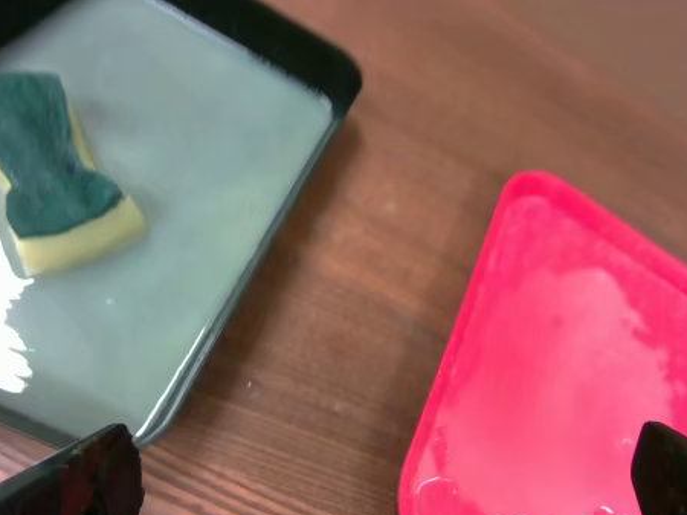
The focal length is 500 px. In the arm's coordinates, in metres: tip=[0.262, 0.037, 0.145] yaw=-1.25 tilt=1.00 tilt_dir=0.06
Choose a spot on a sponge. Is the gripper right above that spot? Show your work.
Sponge: pixel (75, 219)
Spot straight below the gripper: (249, 500)
Gap right in the picture ≈ -0.095 m
Gap up in the picture ≈ 0.106 m
Picture right, in the arm's axes = (cos(yaw), sin(yaw)) = (cos(-1.25), sin(-1.25)) = (0.315, -0.949)
Picture up, in the arm's axes = (-sin(yaw), cos(yaw)) = (0.949, 0.315)
Move = gap right * picture right + gap up * picture up = -0.095 * (0.315, -0.949) + 0.106 * (0.949, 0.315) = (0.071, 0.124) m
Target = tip + move = (0.262, 0.037) + (0.071, 0.124) = (0.333, 0.161) m
Length of the move = sqrt(0.071^2 + 0.124^2) = 0.143 m
Lined up (within 0.02 m)? 0.143 >= 0.02, so no
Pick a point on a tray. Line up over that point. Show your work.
Tray: pixel (211, 90)
Spot straight below the gripper: (249, 500)
Gap right in the picture ≈ -0.057 m
Gap up in the picture ≈ 0.232 m
Picture right, in the arm's axes = (cos(yaw), sin(yaw)) = (cos(-1.25), sin(-1.25)) = (0.315, -0.949)
Picture up, in the arm's axes = (-sin(yaw), cos(yaw)) = (0.949, 0.315)
Move = gap right * picture right + gap up * picture up = -0.057 * (0.315, -0.949) + 0.232 * (0.949, 0.315) = (0.202, 0.127) m
Target = tip + move = (0.262, 0.037) + (0.202, 0.127) = (0.464, 0.164) m
Length of the move = sqrt(0.202^2 + 0.127^2) = 0.239 m
Already lined up (within 0.02 m)? 0.239 >= 0.02, so no
